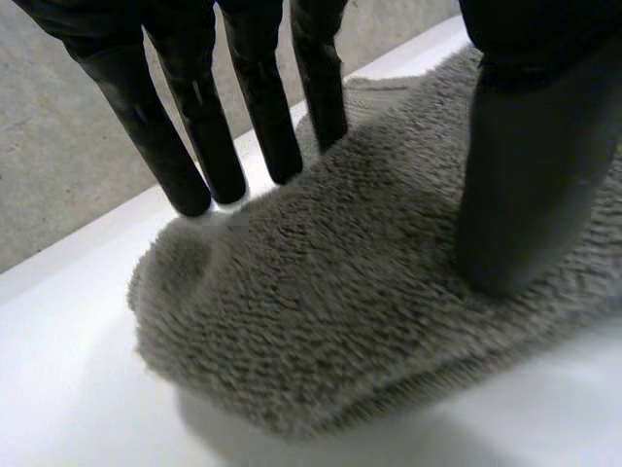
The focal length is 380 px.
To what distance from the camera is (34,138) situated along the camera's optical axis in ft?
1.563

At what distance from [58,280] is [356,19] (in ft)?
2.091

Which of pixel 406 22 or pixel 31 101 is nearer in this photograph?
pixel 31 101

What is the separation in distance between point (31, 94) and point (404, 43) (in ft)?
2.130

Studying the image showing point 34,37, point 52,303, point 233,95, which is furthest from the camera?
point 233,95

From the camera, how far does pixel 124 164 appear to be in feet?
1.766

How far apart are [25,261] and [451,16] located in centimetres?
90.4

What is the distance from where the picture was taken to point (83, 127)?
0.502 metres

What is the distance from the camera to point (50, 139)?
1.592 ft

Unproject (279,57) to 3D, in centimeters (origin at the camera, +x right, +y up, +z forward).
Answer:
(-5.4, 29.5, 62.7)

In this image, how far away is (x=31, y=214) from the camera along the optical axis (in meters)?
0.491

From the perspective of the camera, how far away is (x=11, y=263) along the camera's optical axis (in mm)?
489

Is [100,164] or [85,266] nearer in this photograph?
[85,266]

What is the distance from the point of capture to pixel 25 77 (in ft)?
1.507

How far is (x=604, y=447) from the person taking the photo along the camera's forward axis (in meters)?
0.127

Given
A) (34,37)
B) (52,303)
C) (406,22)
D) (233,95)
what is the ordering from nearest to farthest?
(52,303) → (34,37) → (233,95) → (406,22)

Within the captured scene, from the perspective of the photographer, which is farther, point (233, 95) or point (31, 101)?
point (233, 95)

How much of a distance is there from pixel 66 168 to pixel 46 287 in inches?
7.95

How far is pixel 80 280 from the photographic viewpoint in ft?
1.165

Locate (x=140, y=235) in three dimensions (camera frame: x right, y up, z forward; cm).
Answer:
(-17.9, 0.1, 39.7)

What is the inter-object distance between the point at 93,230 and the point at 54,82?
0.629 ft

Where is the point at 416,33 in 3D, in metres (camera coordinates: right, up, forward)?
(0.215, 0.418, 0.779)

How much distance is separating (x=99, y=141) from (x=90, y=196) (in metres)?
0.076
